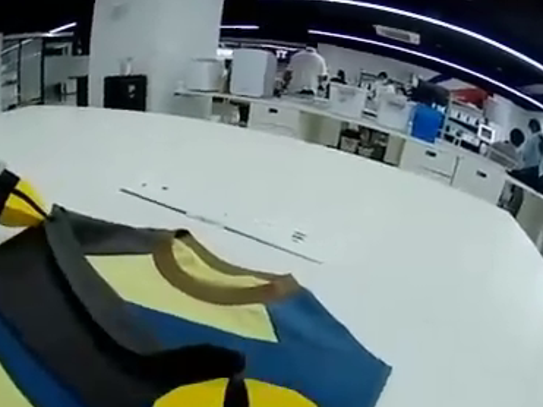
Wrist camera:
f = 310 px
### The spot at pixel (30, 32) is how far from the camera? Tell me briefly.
Around 4182 millimeters.

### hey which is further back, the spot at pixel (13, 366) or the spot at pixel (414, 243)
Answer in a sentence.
The more distant is the spot at pixel (414, 243).

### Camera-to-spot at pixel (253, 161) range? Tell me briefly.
Looks like 618 millimeters.

